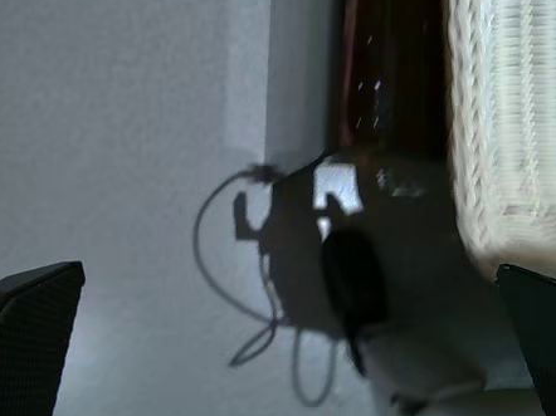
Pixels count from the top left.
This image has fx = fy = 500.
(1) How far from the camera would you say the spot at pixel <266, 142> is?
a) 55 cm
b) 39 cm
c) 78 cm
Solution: a)
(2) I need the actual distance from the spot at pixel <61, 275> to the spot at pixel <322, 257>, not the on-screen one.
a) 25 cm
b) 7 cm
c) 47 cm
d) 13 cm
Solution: c)
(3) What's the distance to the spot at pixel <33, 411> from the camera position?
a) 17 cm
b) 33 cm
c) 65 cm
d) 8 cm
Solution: d)
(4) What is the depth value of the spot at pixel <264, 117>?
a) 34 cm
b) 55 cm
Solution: b)
